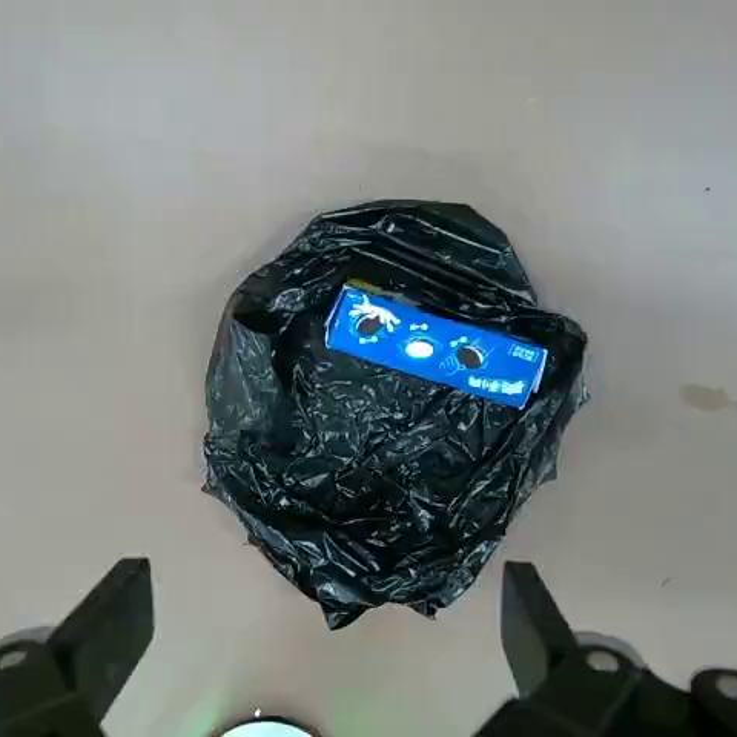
Sliding the wrinkled black bag seen at (x=378, y=482) over to the blue packet seen at (x=370, y=326) would move it in the image in this vertical direction: up.
The gripper lines up with the wrinkled black bag seen at (x=378, y=482) by moving to the right.
